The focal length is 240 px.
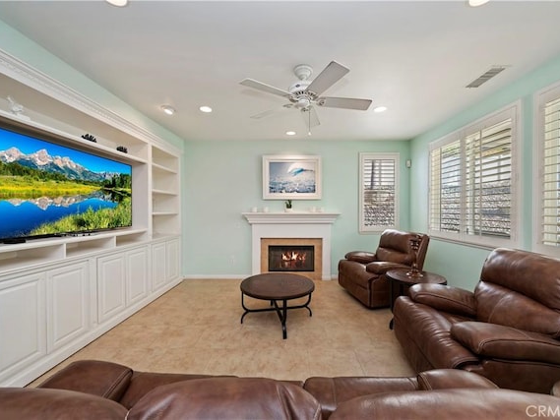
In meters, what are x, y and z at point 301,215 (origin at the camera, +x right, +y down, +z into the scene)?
(0.42, 0.11, 4.48)

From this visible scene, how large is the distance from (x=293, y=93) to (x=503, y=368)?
2393 millimetres

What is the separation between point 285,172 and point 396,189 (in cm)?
213

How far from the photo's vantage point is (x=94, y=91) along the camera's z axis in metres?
2.58

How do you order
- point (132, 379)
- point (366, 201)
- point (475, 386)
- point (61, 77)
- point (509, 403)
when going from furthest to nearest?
point (366, 201)
point (61, 77)
point (132, 379)
point (475, 386)
point (509, 403)

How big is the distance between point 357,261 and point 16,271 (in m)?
3.83

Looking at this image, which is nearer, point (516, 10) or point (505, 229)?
point (516, 10)

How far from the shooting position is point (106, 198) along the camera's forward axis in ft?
9.92

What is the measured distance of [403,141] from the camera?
14.9ft

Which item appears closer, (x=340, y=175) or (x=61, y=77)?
(x=61, y=77)

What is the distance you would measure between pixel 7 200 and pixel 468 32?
3.70 meters

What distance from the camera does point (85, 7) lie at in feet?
5.38

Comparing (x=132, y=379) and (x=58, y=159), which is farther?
(x=58, y=159)

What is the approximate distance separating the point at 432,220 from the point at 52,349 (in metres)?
4.77

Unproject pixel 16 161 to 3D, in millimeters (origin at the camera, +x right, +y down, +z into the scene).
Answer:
(-2084, -383, 2014)

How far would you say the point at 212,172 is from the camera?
185 inches

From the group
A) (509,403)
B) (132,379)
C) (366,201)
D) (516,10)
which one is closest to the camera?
(509,403)

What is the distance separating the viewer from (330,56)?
2.04 metres

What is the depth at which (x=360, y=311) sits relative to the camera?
10.3 feet

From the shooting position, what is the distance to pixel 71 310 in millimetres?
2327

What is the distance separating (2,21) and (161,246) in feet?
9.29

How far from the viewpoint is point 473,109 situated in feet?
9.61

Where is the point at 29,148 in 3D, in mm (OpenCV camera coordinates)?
(-2090, -519, 2118)
